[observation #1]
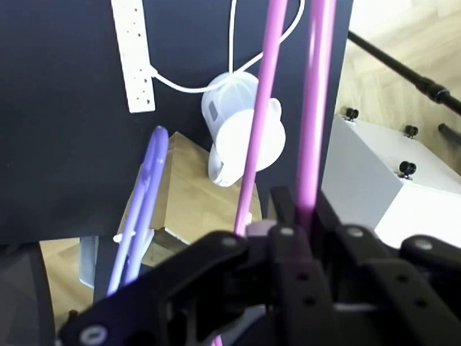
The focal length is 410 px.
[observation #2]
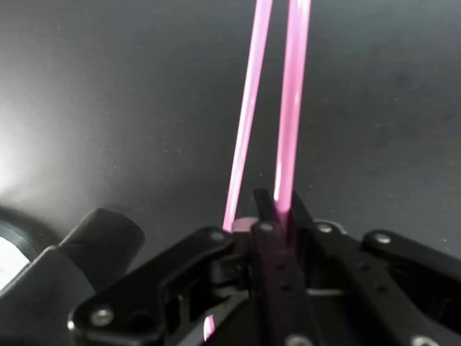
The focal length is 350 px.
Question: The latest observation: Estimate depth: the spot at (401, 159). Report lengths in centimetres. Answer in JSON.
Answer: {"result_cm": 37.0}

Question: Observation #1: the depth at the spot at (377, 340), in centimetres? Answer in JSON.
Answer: {"result_cm": 8.8}

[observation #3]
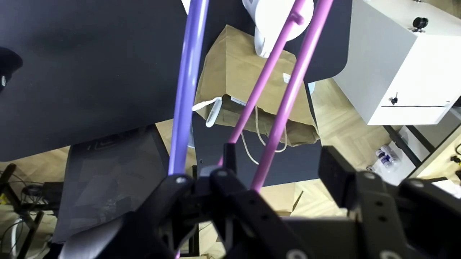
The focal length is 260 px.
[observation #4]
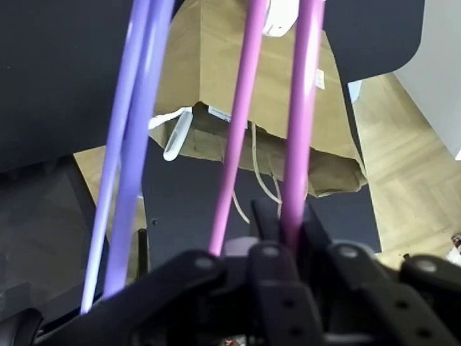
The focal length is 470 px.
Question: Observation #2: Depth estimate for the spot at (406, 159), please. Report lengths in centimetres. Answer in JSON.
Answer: {"result_cm": 36.9}

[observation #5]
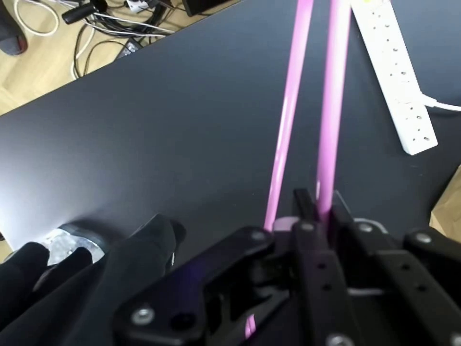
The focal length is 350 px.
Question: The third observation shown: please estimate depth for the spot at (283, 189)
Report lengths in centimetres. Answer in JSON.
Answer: {"result_cm": 204.6}

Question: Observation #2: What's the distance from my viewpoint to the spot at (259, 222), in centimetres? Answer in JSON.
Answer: {"result_cm": 13.2}

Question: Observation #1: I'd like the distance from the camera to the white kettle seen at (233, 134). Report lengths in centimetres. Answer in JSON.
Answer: {"result_cm": 69.8}

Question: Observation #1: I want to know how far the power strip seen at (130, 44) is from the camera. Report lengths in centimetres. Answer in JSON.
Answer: {"result_cm": 74.7}

